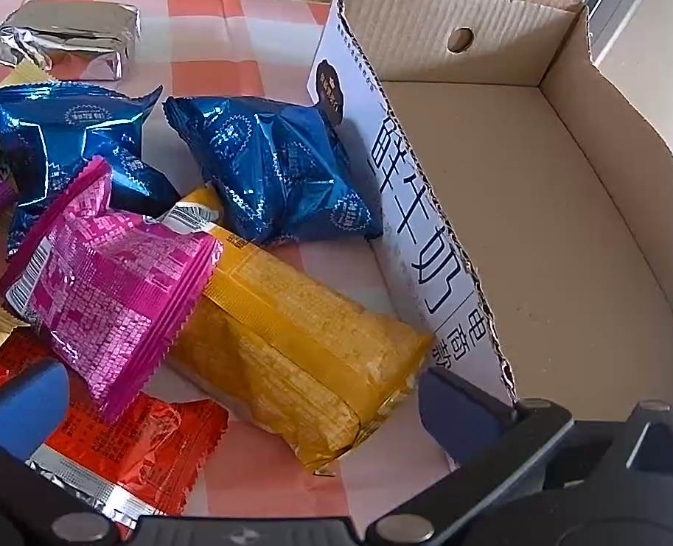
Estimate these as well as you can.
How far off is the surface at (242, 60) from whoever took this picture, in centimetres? 32.8 cm.
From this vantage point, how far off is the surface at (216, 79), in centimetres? 31.2 cm.
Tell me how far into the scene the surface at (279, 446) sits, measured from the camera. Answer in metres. 0.211 m.
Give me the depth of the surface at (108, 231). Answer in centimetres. 17.9 cm.
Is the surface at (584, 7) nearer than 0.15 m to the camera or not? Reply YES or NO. NO.
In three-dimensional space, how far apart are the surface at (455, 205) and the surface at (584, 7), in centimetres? 18.6 cm.
